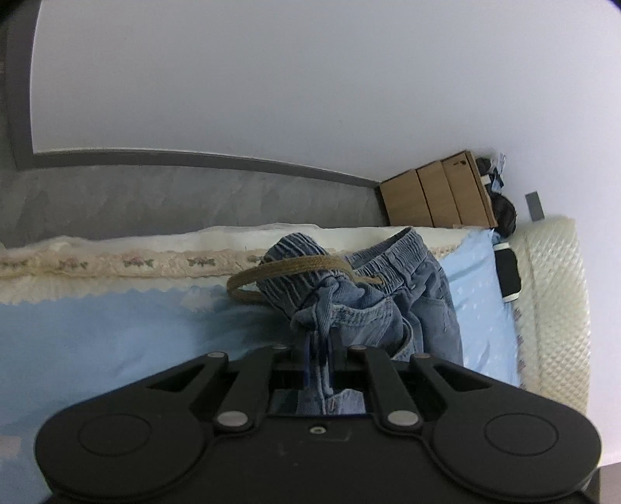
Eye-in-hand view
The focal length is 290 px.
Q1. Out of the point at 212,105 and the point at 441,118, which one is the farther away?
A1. The point at 441,118.

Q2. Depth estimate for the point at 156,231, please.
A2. Roughly 72.7 cm from the viewpoint.

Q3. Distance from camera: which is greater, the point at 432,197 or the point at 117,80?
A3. I'd go with the point at 432,197.

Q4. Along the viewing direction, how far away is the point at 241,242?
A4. I'd estimate 26.7 cm.

